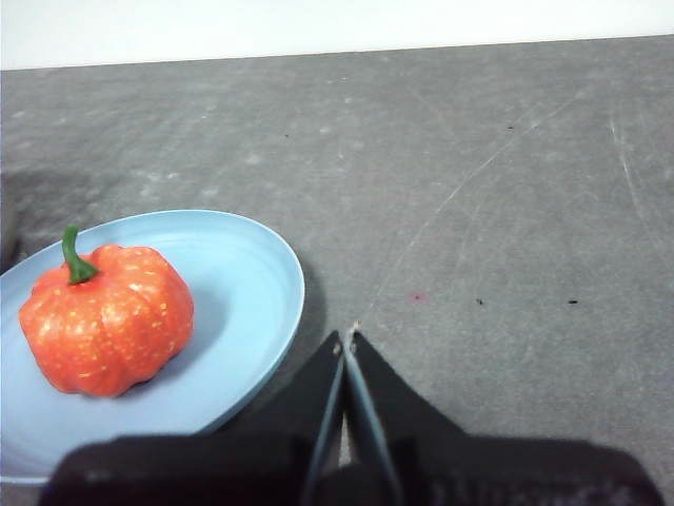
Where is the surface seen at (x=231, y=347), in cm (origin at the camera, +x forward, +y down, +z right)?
(27.3, 5.5, -6.6)

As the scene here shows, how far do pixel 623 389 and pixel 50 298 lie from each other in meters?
0.282

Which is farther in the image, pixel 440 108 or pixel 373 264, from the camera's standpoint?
pixel 440 108

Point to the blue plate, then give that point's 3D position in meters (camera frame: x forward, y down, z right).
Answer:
(249,274), at (0.318, 0.015, -0.065)

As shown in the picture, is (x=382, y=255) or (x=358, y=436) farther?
(x=382, y=255)

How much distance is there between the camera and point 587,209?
0.352 meters

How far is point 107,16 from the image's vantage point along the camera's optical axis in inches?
28.82

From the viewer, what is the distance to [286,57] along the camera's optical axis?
72.5 centimetres

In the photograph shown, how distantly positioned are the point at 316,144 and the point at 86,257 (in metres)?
0.266

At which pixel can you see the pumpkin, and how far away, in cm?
[105,316], 22.6 cm

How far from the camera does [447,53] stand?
2.222 ft

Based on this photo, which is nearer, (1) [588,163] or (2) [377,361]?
(2) [377,361]

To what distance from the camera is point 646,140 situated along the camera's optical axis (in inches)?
16.74

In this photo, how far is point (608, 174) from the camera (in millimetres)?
387

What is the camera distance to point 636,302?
0.277 metres

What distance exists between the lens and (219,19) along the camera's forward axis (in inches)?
28.33

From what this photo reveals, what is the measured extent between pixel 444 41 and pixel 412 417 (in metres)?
0.721

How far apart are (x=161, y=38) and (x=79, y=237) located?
1.755ft

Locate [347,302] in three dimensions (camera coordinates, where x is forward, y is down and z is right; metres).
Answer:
(0.297, 0.032, 0.001)
